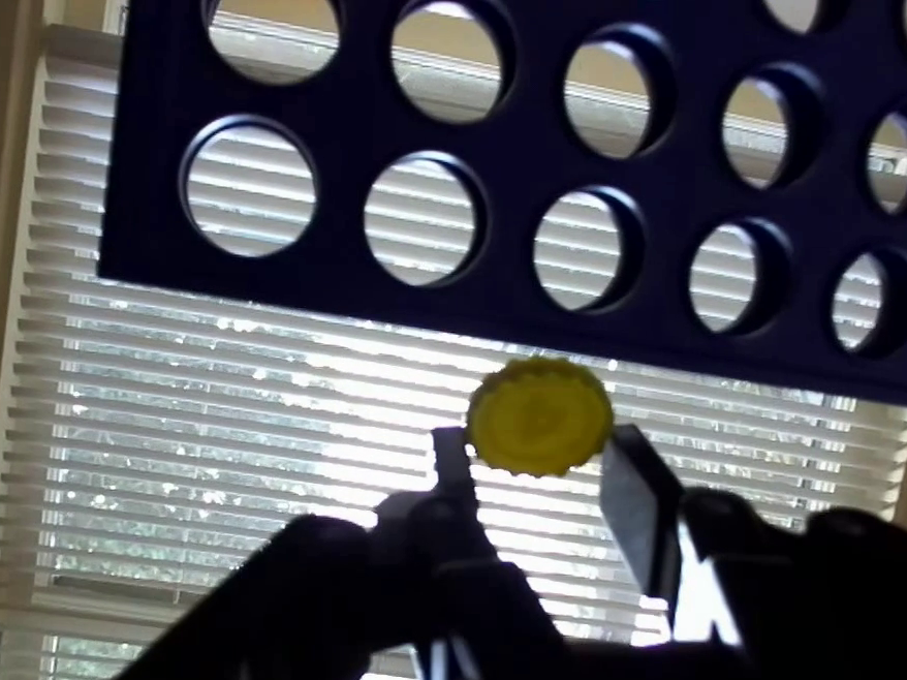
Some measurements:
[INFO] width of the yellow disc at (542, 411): 0.03 metres.
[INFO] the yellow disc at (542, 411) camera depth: 0.16 metres.
